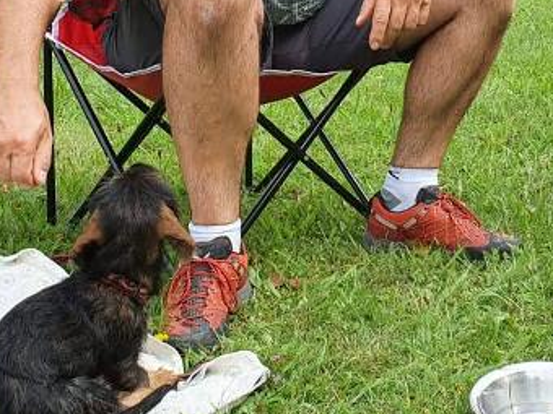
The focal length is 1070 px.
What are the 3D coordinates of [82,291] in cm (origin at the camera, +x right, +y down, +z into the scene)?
(-37, 17, 217)

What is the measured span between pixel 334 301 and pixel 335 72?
647mm

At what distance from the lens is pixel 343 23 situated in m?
2.85

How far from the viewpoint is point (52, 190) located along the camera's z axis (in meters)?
3.19

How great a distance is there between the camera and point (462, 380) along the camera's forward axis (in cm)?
223

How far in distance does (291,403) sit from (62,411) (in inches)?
17.6

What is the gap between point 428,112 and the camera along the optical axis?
2940mm

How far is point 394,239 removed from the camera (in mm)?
2991

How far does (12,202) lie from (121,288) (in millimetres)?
1226

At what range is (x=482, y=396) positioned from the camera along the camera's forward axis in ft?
6.85

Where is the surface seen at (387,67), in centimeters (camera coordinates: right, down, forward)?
(61, -76, 582)

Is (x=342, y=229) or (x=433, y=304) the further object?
(x=342, y=229)

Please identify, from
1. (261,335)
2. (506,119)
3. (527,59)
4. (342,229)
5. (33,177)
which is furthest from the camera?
(527,59)

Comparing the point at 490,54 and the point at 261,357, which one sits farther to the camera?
the point at 490,54

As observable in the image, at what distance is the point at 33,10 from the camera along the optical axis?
2383mm

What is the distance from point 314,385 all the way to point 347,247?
0.83 metres

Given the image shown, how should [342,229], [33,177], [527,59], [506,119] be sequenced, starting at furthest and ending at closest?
[527,59] > [506,119] > [342,229] > [33,177]

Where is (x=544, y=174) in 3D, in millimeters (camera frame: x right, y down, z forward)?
(928, -116, 3652)

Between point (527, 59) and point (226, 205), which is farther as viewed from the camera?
point (527, 59)

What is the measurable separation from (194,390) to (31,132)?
582 mm

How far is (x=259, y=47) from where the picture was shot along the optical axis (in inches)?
105

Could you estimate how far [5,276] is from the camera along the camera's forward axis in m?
2.69

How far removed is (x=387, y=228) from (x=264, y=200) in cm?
36
